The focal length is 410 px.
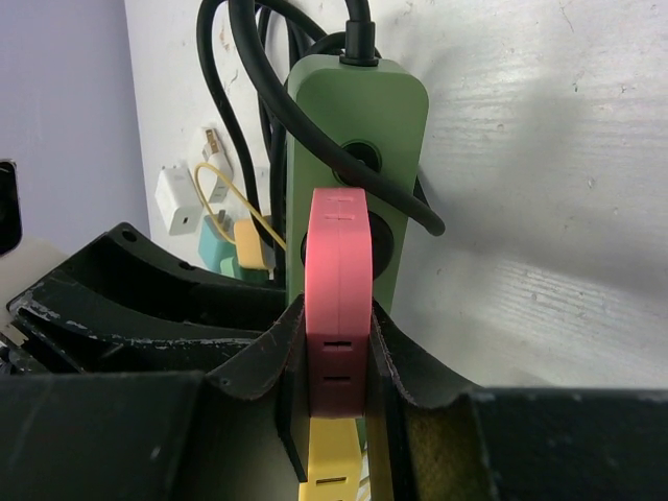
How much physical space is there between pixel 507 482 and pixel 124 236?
0.741ft

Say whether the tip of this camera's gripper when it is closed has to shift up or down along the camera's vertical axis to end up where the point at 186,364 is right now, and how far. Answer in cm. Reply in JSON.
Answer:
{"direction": "down", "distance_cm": 2.7}

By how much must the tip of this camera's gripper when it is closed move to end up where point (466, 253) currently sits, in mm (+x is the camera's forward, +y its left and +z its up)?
(57, -63, 20)

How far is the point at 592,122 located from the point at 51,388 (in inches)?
7.10

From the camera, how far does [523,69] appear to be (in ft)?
0.559

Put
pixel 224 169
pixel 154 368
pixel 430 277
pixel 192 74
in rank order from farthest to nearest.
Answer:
pixel 192 74 → pixel 224 169 → pixel 430 277 → pixel 154 368

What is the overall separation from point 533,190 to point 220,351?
0.490 feet

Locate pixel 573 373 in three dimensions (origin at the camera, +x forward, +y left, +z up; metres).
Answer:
(0.174, -0.099, -0.050)

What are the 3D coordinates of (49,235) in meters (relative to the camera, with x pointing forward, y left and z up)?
(0.582, 0.420, 0.031)

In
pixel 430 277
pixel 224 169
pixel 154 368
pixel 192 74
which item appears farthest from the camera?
pixel 192 74

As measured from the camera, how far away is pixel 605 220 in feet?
0.511

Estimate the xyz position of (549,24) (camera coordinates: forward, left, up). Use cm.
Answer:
(16.0, -8.2, 9.2)

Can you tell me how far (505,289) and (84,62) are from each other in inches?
25.42

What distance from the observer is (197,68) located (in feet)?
1.342

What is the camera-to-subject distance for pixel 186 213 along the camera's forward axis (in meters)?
0.452

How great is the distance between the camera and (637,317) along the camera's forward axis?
15.3cm

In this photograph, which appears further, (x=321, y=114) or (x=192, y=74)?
(x=192, y=74)

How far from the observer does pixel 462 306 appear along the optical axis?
0.212 meters

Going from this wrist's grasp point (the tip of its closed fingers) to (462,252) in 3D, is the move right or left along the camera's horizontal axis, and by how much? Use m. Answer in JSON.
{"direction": "right", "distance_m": 0.062}

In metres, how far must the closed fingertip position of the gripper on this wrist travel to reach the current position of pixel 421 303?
0.097

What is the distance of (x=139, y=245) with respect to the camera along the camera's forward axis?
21.2cm

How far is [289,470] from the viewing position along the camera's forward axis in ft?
0.230

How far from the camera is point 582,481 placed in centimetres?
2.9

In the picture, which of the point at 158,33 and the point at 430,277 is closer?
the point at 430,277

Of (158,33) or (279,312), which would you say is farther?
(158,33)

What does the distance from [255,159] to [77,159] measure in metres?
0.390

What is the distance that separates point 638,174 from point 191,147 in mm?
393
